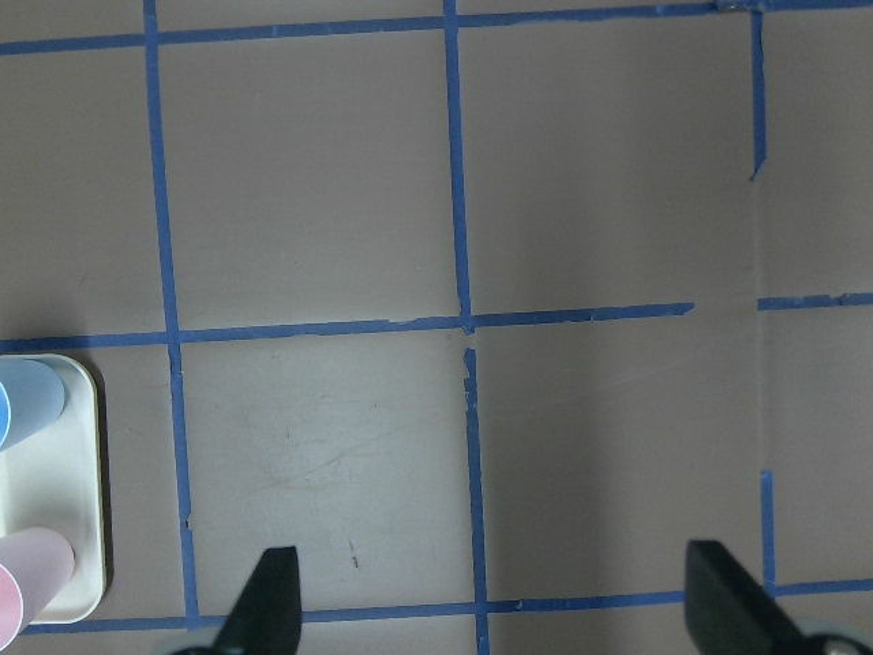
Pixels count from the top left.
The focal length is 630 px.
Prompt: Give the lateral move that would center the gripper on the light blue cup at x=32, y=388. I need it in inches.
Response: left: 12.5

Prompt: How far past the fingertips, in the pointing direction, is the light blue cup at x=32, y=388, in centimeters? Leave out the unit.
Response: 30.6

